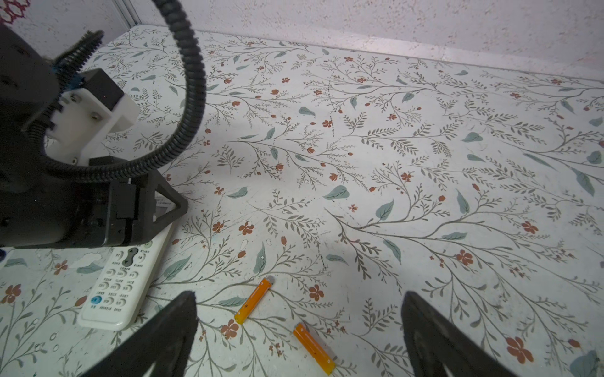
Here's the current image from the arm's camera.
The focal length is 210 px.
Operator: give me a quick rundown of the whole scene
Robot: A tabletop with a white floral and leafy vine pattern fills most of the view, with two small orange-yellow sticks lying near the bottom. On the left, a dark robot arm or gripper with a ribbed black cable partly covers a white remote-like device with buttons. Two blurry dark fingertips show at the bottom edge.
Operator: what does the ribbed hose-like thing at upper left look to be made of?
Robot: Black plastic or rubber
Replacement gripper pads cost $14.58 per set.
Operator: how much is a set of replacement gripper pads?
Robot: A set costs $14.58.
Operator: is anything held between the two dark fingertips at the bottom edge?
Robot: No, nothing between them
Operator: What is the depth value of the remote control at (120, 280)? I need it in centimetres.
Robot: approx. 21.0 cm
